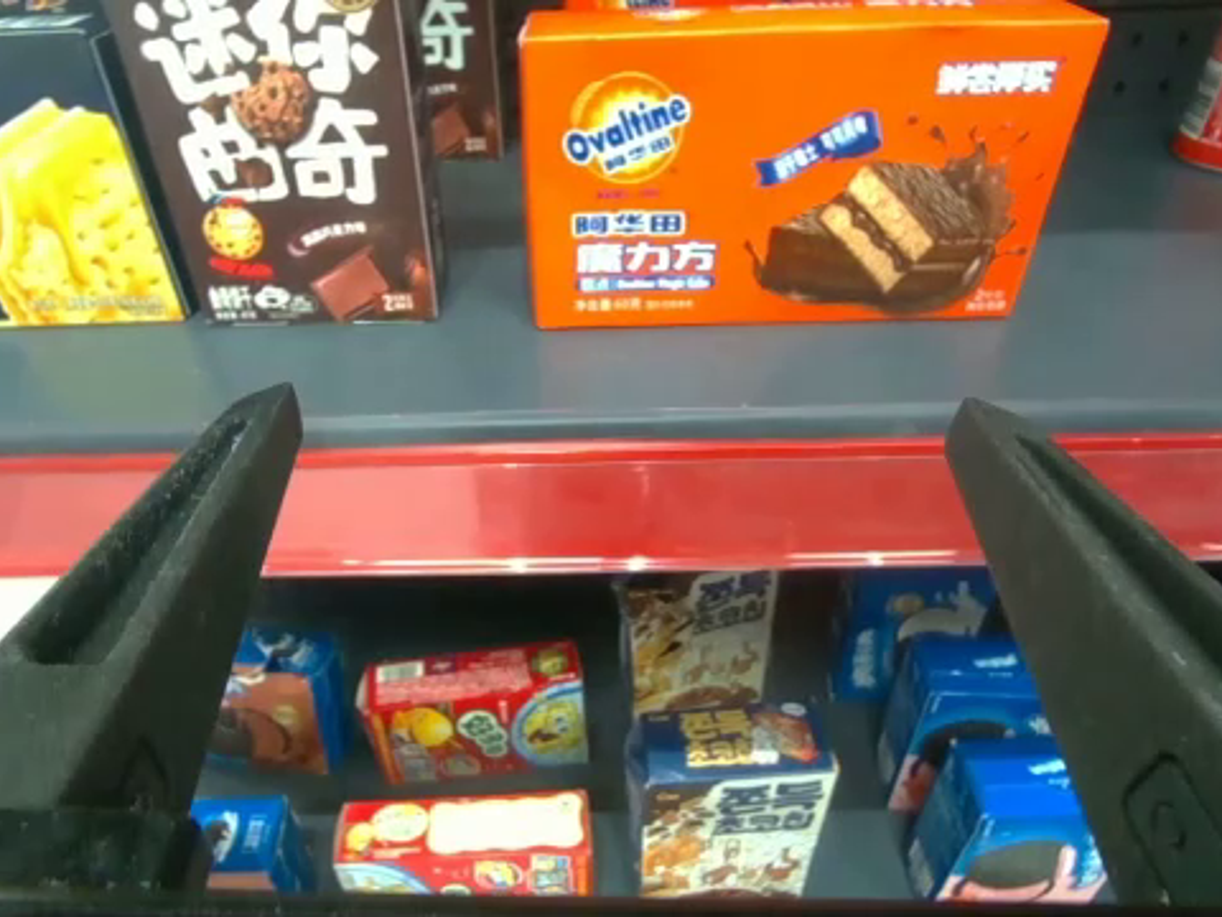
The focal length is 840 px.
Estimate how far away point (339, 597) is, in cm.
66.6
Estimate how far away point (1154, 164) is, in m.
0.427
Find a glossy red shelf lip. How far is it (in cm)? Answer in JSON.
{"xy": [502, 508], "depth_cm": 26.6}
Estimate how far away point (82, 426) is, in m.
0.280
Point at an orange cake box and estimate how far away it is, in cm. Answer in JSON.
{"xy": [793, 156], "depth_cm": 27.4}
